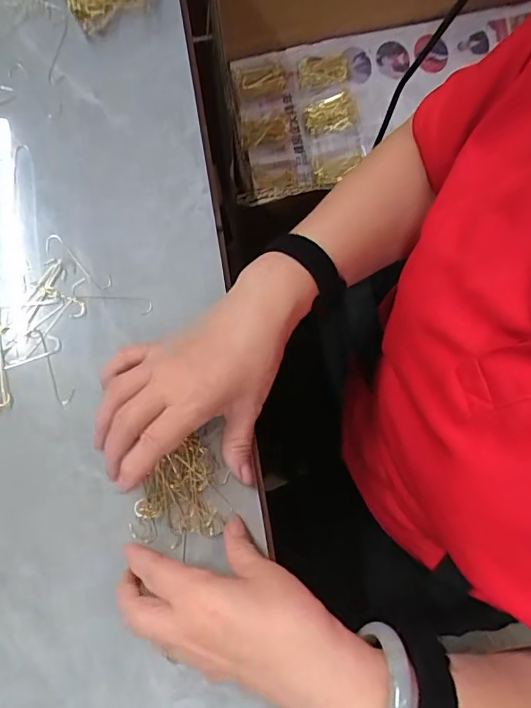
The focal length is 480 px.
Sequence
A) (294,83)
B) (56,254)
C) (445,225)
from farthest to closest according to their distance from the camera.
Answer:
(294,83) → (56,254) → (445,225)

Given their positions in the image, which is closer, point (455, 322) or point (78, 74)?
point (455, 322)

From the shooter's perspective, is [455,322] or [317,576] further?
[317,576]

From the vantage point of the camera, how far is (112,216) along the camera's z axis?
38.8cm

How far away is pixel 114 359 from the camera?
337 millimetres

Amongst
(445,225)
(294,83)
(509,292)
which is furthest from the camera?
(294,83)

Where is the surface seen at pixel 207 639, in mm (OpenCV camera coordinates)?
(-31, 154, 261)

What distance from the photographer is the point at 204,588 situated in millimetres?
272

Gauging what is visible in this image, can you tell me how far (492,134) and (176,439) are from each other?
0.26 m

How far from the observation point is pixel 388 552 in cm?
49.3

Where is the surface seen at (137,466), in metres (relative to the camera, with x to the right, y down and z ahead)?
(-0.082, 0.072, 0.309)

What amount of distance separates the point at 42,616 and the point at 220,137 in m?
0.54

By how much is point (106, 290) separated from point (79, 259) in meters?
0.03

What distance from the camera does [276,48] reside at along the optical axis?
0.70 metres

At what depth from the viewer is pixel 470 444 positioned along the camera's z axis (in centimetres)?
26.3

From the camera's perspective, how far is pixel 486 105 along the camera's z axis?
29.3 cm

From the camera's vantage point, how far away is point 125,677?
326 millimetres

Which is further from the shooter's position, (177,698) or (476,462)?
(177,698)

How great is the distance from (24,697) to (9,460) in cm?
15.7

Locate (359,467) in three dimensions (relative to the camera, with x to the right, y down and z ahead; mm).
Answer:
(92, 111, 474)

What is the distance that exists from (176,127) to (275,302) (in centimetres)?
19.2

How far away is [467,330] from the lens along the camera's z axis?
26.1 cm

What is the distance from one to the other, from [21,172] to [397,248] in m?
0.31
